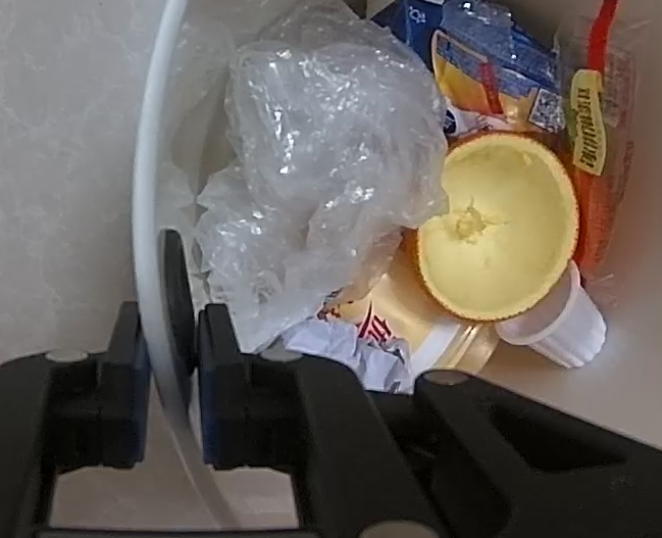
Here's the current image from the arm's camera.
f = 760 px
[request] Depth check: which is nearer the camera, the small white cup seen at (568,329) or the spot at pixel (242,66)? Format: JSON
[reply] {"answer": "spot at pixel (242,66)"}
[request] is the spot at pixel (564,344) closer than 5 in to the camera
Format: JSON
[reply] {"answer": false}
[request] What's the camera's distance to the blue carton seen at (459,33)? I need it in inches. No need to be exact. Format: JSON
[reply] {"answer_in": 12}
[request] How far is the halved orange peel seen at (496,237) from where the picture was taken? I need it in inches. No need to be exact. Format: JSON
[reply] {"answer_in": 13}
